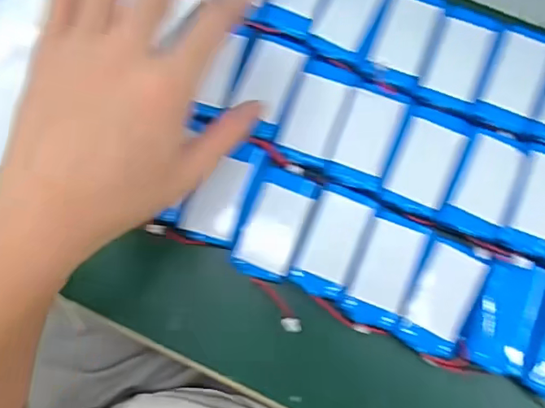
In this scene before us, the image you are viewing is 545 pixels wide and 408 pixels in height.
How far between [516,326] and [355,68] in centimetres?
18.8

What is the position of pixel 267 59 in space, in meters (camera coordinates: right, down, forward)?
(-0.003, -0.094, 0.331)

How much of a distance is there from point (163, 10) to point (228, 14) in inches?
1.80

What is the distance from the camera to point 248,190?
321mm

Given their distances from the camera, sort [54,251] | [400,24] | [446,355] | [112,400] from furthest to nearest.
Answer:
[112,400]
[400,24]
[446,355]
[54,251]

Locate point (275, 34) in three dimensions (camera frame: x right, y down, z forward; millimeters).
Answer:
(2, -111, 333)

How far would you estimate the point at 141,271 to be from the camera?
1.120 ft

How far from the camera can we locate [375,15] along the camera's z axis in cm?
33.1

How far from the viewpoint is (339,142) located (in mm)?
321

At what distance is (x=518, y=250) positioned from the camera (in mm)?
306

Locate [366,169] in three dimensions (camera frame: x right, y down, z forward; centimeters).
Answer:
(5.9, -2.2, 31.8)

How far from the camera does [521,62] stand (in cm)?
32.5

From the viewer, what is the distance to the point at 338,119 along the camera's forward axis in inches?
12.74

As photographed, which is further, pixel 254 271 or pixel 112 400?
pixel 112 400

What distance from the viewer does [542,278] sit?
307mm

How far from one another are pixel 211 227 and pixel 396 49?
0.163 meters

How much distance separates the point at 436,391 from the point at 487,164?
146mm

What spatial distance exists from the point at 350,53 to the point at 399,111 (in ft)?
0.165

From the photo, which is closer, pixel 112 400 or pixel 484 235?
pixel 484 235

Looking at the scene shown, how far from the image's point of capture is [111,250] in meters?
0.333

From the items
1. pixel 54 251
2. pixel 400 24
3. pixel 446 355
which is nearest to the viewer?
pixel 54 251

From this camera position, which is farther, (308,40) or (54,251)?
(308,40)

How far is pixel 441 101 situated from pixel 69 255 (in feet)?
0.779
